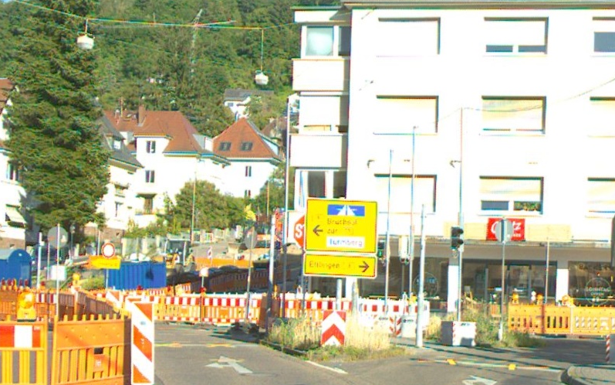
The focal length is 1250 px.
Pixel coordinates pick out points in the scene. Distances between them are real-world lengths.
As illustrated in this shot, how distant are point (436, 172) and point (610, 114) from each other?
23.4 ft

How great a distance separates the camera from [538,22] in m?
49.0

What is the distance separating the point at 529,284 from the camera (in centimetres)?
4810

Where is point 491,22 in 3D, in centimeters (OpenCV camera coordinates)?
(727, -639, 4945)

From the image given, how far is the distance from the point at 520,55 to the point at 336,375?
2995 centimetres

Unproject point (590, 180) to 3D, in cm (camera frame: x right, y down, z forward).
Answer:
(1100, -46, 4799)

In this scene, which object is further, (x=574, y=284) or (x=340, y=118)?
(x=340, y=118)

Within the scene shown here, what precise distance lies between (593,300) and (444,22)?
39.3 ft

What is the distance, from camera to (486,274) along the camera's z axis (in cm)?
4861

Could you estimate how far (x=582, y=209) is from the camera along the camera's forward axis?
157 ft

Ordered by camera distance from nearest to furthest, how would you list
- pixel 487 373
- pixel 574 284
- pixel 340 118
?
pixel 487 373 < pixel 574 284 < pixel 340 118

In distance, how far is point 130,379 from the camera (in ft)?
55.0

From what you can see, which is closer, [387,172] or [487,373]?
[487,373]

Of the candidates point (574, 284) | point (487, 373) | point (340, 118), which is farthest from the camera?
point (340, 118)

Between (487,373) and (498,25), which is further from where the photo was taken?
(498,25)

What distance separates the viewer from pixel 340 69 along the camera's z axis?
168 feet

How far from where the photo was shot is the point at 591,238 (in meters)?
47.6

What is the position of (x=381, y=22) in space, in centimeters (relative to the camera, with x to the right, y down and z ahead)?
(299, -645, 5043)

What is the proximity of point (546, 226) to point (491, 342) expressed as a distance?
49.6 ft

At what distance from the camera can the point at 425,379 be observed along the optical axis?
21.0 meters

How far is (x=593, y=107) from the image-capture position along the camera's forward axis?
48252mm

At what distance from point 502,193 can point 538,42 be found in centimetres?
580

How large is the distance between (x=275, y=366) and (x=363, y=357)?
9.31 feet
